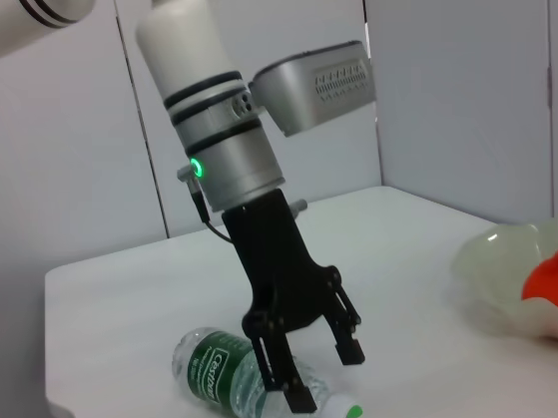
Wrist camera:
- For this image, determine the depth of point <144, 106>.
(A) 64 in
(B) 193 in
(C) 37 in
(D) 111 in
- C
- For this image, determine the depth of the green label located at <220, 374>.
(A) 37 in
(B) 19 in
- B
- For this image, determine the depth of point <296, 141>.
(A) 41 in
(B) 84 in
- A
- For this image, determine the depth of point <534, 328>.
(A) 98 in
(B) 21 in
(C) 35 in
(D) 58 in
- B
